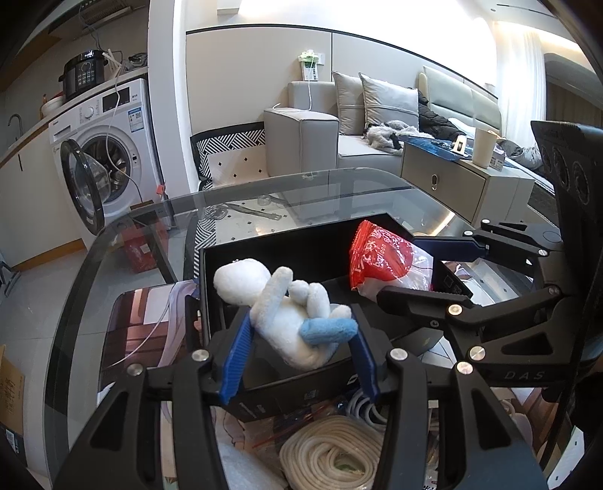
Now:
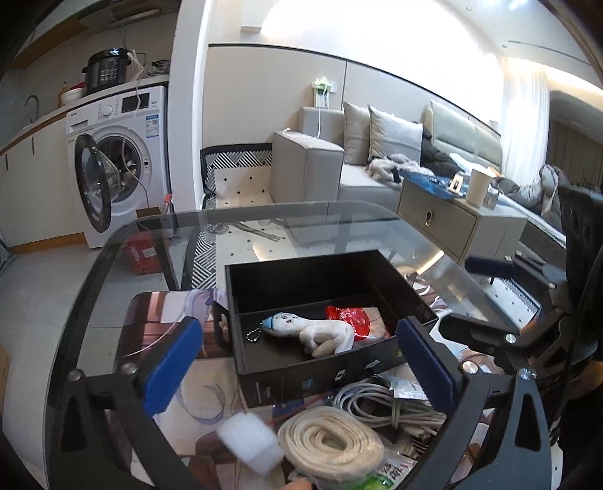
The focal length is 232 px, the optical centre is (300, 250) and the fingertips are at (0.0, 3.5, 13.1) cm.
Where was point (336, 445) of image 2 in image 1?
[352, 465]
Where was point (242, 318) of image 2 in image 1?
[225, 312]
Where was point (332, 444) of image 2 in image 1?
[347, 463]
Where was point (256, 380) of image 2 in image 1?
[240, 401]
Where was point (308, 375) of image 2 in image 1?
[308, 386]
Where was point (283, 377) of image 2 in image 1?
[273, 394]
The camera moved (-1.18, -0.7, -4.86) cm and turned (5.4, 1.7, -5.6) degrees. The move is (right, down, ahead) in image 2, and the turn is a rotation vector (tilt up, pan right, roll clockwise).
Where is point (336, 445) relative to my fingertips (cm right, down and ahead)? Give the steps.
Match in image 1: (352, 465)
Lens distortion: too large to triangulate
Depth by eye ≈ 12.2 cm
Right of the camera ≈ 2.6 cm
Down from the camera ≈ 14.1 cm
Offset = (right, down, depth) - fingertips = (2.6, 14.1, 12.2) - (0.0, 3.5, 13.1) = (2.6, 10.6, -0.9) cm
Between the fingers? no
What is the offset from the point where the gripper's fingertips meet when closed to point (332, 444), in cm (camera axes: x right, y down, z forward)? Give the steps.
Match in image 1: (347, 463)
Lens distortion: too large to triangulate
Depth by eye ≈ 12.5 cm
Right of the camera ≈ 2.4 cm
Down from the camera ≈ 14.3 cm
Offset = (right, down, depth) - fingertips = (2.4, 14.3, 12.5) - (0.0, 3.5, 13.1) = (2.4, 10.8, -0.6) cm
Between the fingers? no
